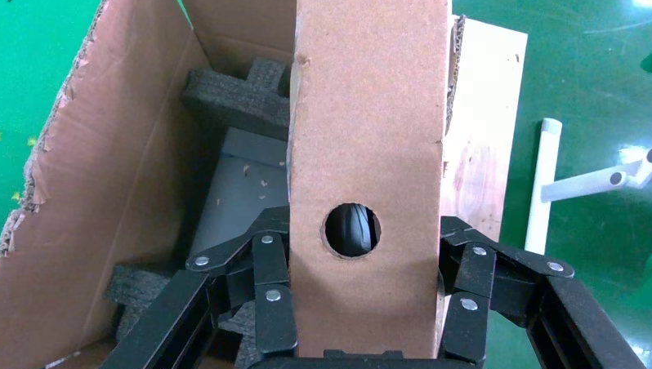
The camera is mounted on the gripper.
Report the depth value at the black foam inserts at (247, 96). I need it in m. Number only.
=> 0.441
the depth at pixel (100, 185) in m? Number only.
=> 0.345
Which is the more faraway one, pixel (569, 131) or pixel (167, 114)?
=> pixel (569, 131)
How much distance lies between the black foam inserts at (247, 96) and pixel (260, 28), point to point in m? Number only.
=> 0.081
